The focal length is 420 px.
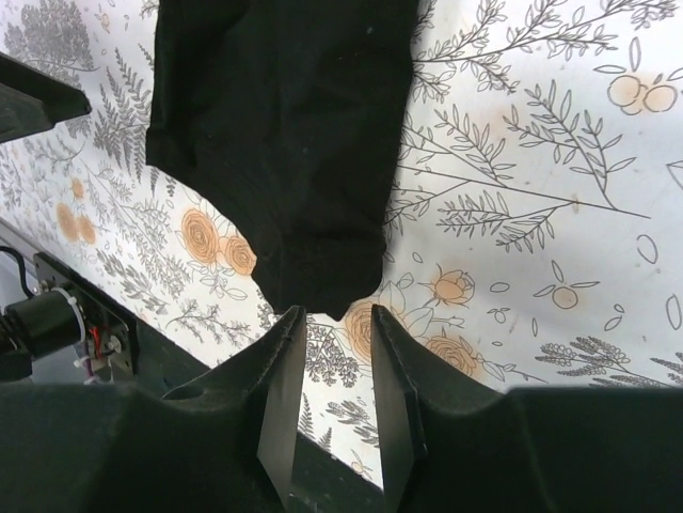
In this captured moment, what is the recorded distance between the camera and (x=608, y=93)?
5.47 inches

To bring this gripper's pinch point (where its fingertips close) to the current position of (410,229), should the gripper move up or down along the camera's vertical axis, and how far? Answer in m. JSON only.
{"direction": "up", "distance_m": 0.034}

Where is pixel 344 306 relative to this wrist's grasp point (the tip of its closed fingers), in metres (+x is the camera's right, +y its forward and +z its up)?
(0.003, 0.071, -0.004)

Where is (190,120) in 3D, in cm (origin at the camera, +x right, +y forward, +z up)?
(-8.7, 23.9, 8.1)

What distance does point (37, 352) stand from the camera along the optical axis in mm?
408

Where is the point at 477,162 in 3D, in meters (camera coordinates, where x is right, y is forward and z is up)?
(0.055, 0.171, 0.040)

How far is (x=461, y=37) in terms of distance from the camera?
160 mm

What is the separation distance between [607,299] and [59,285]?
0.504 meters

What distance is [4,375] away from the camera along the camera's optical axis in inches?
14.99

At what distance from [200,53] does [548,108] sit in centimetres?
16.5

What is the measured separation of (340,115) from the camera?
6.82 inches

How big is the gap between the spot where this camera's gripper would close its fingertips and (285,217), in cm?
6.5

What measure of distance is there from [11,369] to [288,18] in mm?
409

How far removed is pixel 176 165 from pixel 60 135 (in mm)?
182

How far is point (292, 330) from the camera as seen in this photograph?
4.49 inches

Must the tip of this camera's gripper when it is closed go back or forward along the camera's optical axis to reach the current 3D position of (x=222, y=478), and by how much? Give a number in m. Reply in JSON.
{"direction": "back", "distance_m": 0.092}

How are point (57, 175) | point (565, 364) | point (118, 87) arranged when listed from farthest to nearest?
point (57, 175) > point (118, 87) > point (565, 364)

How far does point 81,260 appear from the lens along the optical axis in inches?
16.73

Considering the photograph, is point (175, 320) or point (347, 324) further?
point (175, 320)

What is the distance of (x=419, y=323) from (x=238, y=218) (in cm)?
12.5

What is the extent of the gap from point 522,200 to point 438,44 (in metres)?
0.070

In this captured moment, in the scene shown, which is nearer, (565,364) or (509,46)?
(509,46)

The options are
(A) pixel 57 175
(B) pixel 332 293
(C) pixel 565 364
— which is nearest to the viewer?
(C) pixel 565 364

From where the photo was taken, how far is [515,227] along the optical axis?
17.0 centimetres

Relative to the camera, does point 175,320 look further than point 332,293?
Yes

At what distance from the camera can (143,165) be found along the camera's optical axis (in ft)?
1.012

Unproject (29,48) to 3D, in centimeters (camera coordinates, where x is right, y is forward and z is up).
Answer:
(-26.8, 35.5, 18.2)
